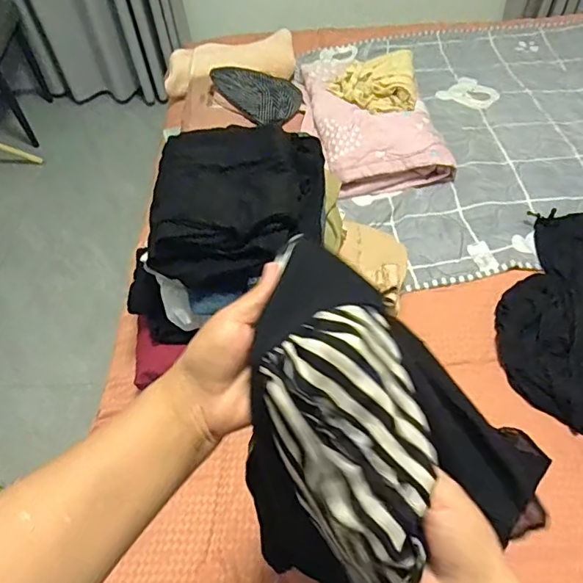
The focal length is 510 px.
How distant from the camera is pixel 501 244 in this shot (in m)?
1.11

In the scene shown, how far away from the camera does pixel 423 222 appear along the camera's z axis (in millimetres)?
1172

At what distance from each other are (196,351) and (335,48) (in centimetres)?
159.6

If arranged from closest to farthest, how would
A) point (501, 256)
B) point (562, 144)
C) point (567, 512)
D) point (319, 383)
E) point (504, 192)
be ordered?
point (319, 383) → point (567, 512) → point (501, 256) → point (504, 192) → point (562, 144)

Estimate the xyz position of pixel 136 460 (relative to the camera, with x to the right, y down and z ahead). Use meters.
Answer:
(-0.099, 0.108, 0.324)

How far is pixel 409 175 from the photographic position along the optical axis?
121.6cm

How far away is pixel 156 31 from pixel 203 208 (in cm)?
181.2

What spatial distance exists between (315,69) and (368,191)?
0.41 m

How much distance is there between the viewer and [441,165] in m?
1.21

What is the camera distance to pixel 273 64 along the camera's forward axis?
1.50m

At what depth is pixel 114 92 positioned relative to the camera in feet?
8.12

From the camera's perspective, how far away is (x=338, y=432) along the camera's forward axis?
311 mm

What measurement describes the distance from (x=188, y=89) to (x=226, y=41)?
0.28m

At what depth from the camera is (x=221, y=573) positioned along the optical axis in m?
0.76

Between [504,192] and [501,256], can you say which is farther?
[504,192]

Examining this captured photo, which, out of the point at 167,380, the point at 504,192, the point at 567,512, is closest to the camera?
the point at 167,380

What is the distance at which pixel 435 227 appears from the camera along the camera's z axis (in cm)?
115.8

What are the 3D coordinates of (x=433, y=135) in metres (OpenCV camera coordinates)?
(0.345, -0.379, 1.234)

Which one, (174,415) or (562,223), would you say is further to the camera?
(562,223)

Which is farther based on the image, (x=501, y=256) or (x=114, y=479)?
(x=501, y=256)

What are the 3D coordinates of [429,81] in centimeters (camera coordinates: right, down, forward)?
(42.0, -63.9, 154.9)

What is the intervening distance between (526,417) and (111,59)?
2.34m

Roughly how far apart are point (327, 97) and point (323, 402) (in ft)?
3.79
